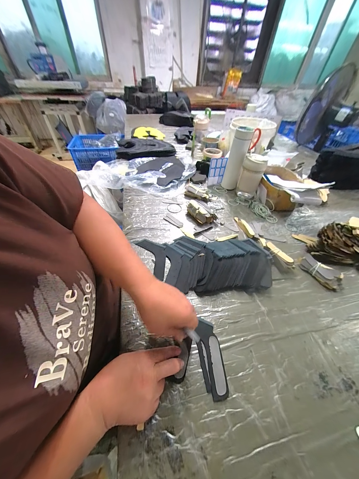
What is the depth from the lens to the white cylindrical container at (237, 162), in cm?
67.5
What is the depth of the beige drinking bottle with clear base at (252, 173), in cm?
65.4
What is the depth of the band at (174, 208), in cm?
63.5
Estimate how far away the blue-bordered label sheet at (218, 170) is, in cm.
73.5
